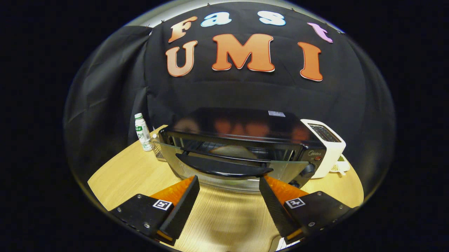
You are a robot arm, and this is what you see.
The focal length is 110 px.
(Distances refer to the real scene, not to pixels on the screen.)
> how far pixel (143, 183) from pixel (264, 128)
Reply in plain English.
roughly 39.5cm
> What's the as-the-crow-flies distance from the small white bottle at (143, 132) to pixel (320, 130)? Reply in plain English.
roughly 65.1cm
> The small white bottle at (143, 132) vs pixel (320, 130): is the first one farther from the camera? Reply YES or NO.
YES
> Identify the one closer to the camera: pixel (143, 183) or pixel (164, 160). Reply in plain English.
Pixel (143, 183) sits closer.
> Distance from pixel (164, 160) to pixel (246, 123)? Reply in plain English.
I'd say 33.0cm.
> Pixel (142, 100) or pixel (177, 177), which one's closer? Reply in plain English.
That would be pixel (177, 177).
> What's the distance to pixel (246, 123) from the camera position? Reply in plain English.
That's 23.0cm.
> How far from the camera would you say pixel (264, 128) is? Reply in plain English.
Pixel (264, 128) sits about 20.4cm away.
